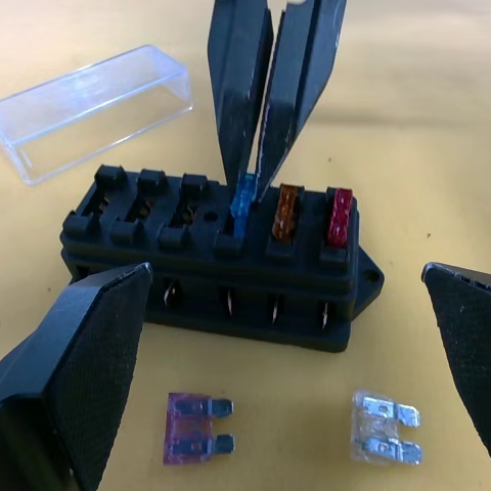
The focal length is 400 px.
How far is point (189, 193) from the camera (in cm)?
14.2
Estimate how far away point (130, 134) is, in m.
0.209
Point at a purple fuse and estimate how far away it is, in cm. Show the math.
Pixel: (194, 428)
Edge pixels: (199, 394), (199, 461)
Size in the image = 461 - 394 = 67 px
True size ≈ 1.8 cm
Depth = focal length × true size / size in the image = 400 × 1.8 / 67 = 10.7 cm
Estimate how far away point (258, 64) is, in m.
0.116
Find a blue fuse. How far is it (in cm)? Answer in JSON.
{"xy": [241, 197], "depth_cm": 13.0}
